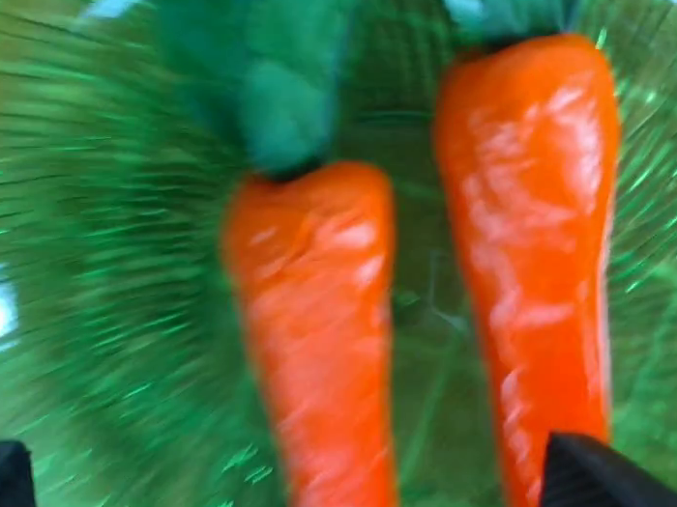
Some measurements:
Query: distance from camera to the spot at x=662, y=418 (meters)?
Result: 0.226
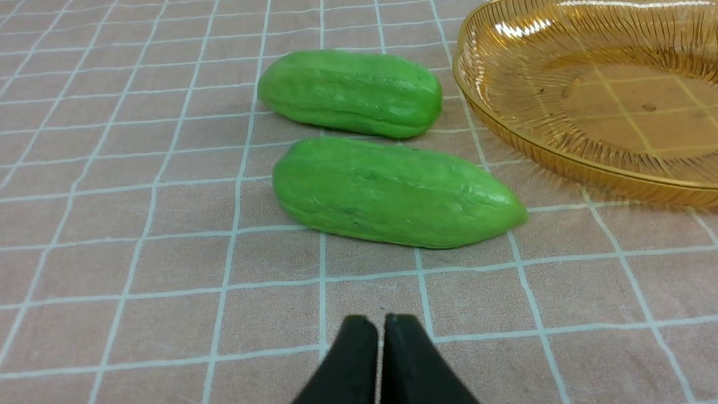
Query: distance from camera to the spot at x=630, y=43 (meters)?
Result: 0.425
